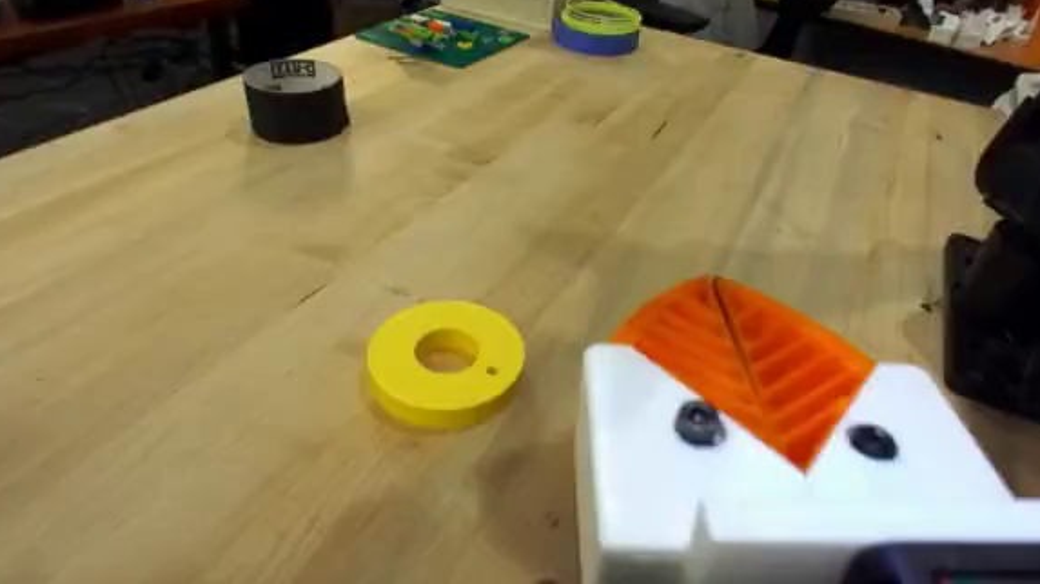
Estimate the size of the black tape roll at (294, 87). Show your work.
Actual size ≈ 8.0 cm
Edges: (249, 107), (344, 93)
Size in pixels = √((344 − 249)² + (107 − 93)²) = 96 px
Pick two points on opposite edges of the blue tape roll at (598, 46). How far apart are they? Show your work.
Actual size ≈ 11.2 cm
Edges: (552, 33), (636, 47)
Size in pixels = √((636 − 552)² + (47 − 33)²) = 85 px
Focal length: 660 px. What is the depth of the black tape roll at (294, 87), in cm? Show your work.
Distance from the camera = focal length × actual size / size in pixels = 660 × 8.0 / 96 = 55.0 cm
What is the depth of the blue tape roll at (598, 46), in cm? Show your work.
Distance from the camera = focal length × actual size / size in pixels = 660 × 11.2 / 85 = 87.0 cm
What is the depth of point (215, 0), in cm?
120.9
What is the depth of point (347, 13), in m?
2.352
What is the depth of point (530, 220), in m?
0.521
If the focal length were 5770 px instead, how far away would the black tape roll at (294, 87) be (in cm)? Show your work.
Distance from the camera = focal length × actual size / size in pixels = 5770 × 8.0 / 96 = 480.8 cm
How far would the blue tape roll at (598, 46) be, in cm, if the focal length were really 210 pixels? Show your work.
Distance from the camera = focal length × actual size / size in pixels = 210 × 11.2 / 85 = 27.7 cm
